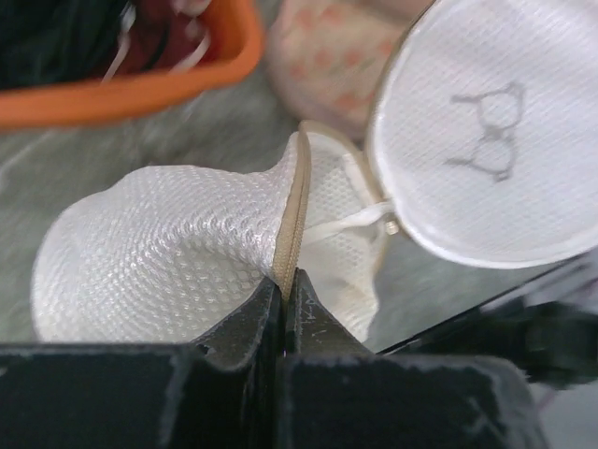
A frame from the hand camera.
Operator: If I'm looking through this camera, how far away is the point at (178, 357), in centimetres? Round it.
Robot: The point at (178, 357) sits 3 centimetres from the camera.
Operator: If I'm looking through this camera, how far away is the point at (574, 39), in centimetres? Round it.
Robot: The point at (574, 39) sits 19 centimetres from the camera.
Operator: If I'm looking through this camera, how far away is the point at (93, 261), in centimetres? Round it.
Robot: The point at (93, 261) sits 18 centimetres from the camera.
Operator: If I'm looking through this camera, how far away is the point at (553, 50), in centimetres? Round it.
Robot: The point at (553, 50) sits 20 centimetres from the camera.
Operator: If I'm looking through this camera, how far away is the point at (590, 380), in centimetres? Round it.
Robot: The point at (590, 380) sits 39 centimetres from the camera.
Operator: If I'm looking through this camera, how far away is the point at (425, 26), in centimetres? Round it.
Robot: The point at (425, 26) sits 21 centimetres from the camera.
